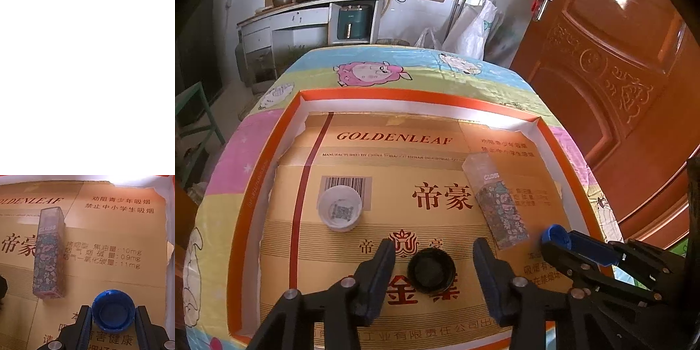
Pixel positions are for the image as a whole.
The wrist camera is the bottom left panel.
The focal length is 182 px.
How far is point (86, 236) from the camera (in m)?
0.17
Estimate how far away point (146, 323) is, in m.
0.10
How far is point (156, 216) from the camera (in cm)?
17.8
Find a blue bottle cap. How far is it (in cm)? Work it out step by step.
Position in the image: (113, 315)
Endpoints: (113, 289), (113, 333)
Span in the image = 333 - 289 = 44 px
Real span ~ 3.1 cm
Distance = focal length * real span / span in the image = 182 * 3.1 / 44 = 12.8 cm
